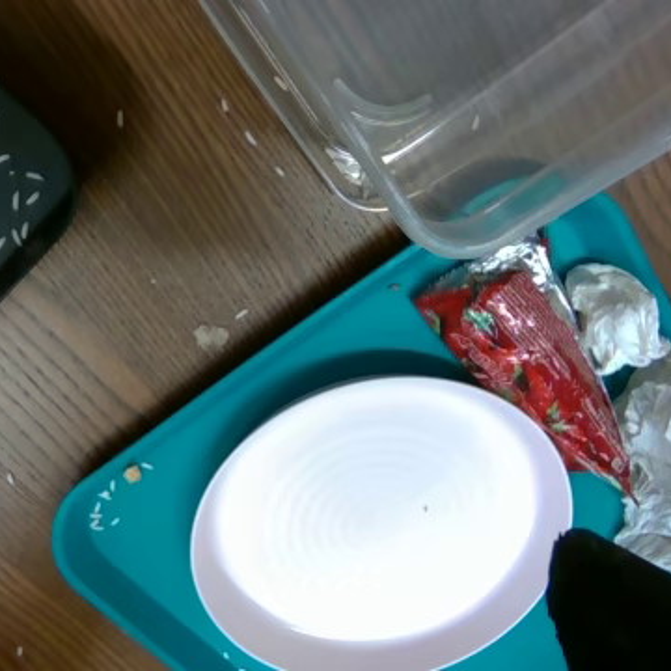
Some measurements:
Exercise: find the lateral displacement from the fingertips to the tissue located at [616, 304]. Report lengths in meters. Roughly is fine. 0.15 right
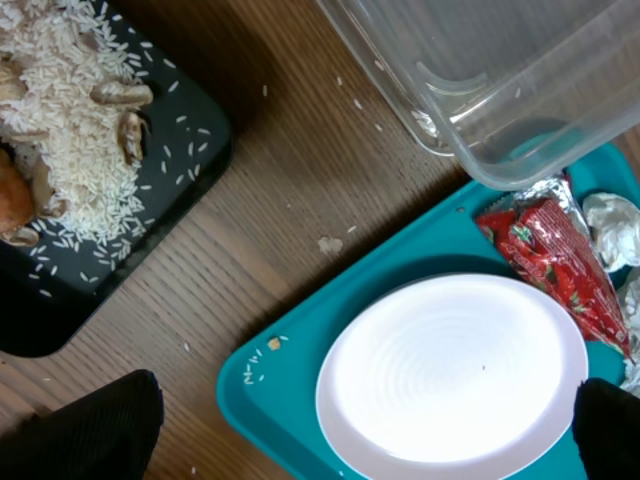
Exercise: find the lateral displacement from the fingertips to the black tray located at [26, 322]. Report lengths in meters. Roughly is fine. 0.20 left
